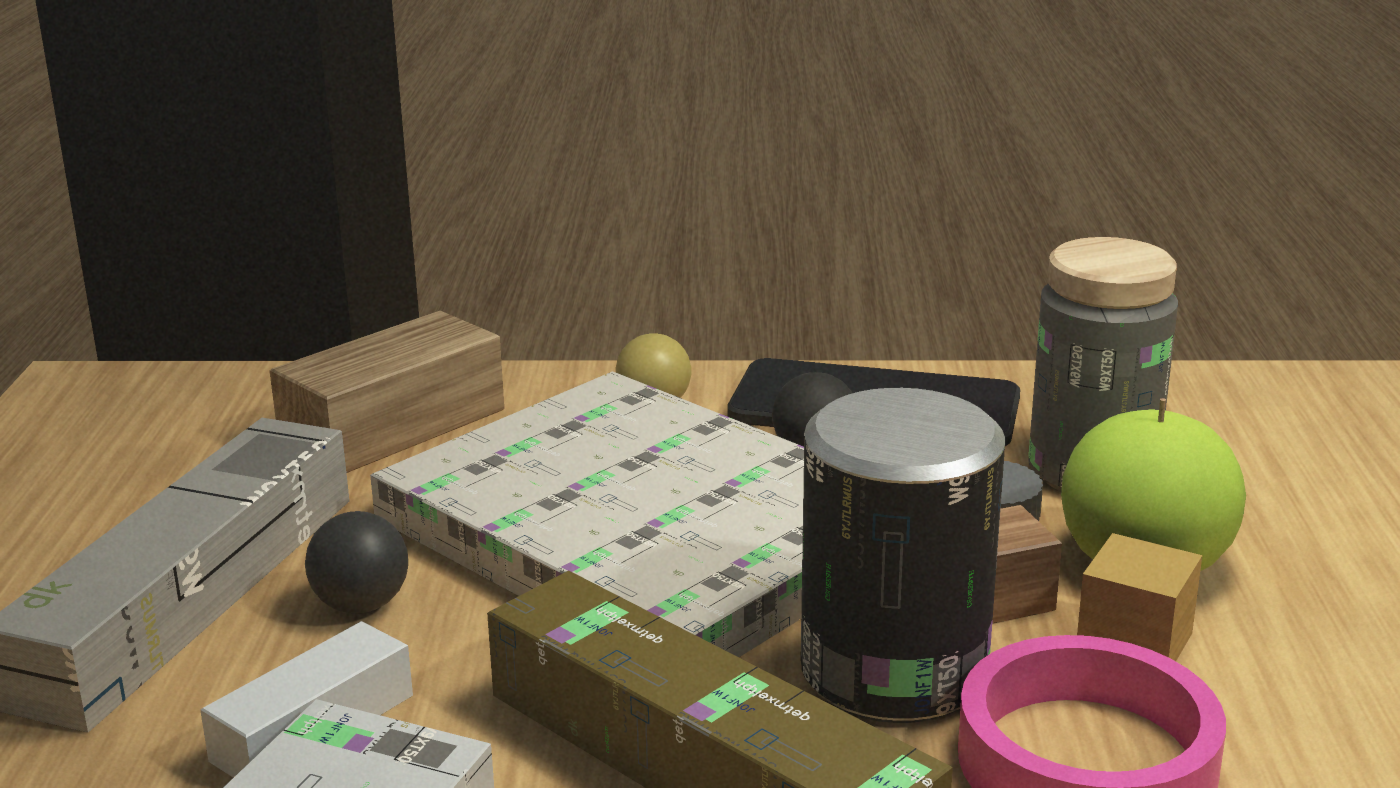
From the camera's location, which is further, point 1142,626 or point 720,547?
point 720,547

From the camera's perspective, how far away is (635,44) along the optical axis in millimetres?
4548

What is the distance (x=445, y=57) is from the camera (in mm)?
4443

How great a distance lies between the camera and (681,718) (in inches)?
23.33

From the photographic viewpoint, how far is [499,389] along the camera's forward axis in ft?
2.96

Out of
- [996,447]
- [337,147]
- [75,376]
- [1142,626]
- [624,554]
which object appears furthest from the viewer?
[337,147]

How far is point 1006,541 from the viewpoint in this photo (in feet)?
2.33

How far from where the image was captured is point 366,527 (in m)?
0.71

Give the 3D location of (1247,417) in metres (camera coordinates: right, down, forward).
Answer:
(0.283, 0.012, 0.892)

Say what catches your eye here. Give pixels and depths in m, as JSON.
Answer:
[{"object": "box", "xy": [166, 573], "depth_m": 0.687}, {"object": "ball", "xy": [356, 562], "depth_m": 0.705}]

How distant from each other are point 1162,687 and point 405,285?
5.738ft

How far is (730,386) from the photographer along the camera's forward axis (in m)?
0.93

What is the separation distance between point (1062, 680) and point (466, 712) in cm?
23.0

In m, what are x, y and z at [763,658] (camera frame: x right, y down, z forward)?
(0.026, 0.107, 0.695)

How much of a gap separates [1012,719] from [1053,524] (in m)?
0.16

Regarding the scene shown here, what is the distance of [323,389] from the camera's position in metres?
0.83

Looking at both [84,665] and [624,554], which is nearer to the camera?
[84,665]

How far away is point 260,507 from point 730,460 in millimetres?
212
